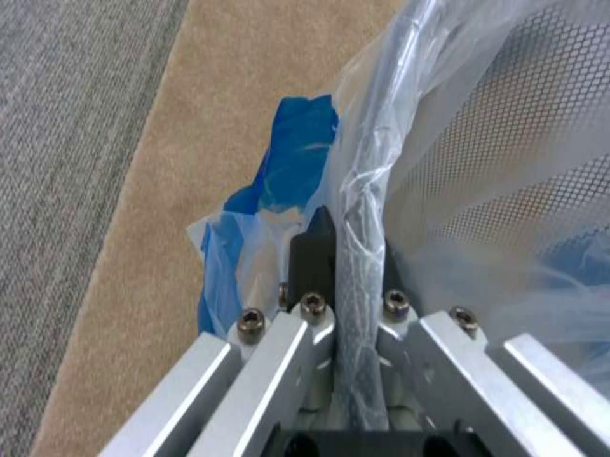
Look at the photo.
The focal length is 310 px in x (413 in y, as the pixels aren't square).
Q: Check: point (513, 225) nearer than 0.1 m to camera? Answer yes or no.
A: no
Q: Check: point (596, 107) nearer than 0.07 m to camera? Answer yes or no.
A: no
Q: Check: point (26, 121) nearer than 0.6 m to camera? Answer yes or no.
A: yes
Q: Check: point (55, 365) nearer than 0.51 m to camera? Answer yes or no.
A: yes
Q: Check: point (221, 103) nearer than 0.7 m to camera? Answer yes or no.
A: yes
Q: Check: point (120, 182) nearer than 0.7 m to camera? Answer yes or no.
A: yes
